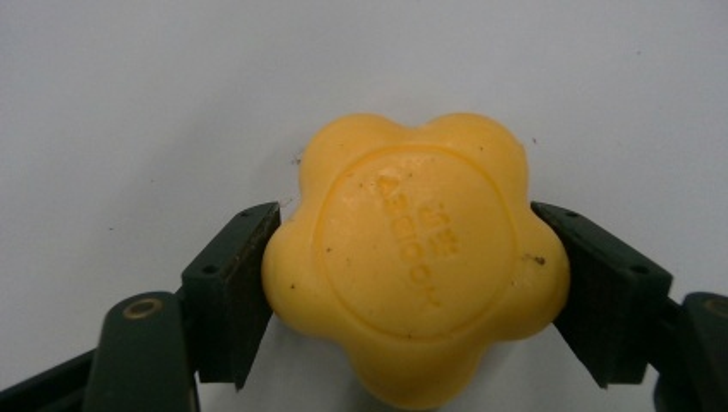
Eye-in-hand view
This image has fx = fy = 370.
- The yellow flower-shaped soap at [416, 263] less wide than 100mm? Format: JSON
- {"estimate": true}
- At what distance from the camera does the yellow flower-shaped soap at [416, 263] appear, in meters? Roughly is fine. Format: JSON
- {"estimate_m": 0.06}
